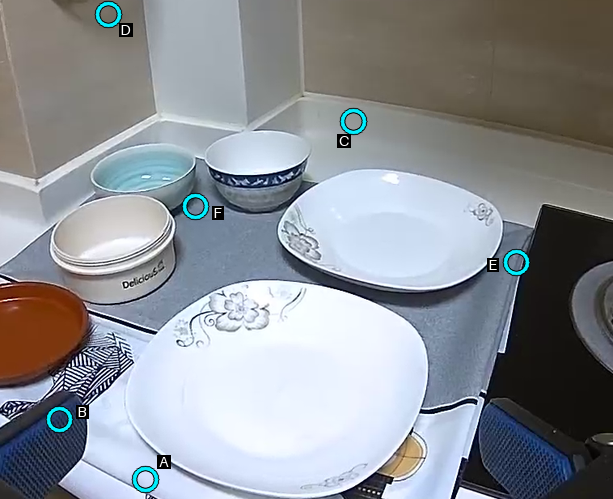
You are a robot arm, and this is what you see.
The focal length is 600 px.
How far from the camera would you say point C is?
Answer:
84.4 centimeters
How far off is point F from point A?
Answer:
38.0 centimeters
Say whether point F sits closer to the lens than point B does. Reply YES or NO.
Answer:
NO
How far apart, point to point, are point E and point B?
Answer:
53.0 centimeters
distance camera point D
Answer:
68.8 centimeters
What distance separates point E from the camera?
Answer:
57.5 centimeters
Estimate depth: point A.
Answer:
38.2 centimeters
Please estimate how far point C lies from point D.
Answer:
36.5 centimeters
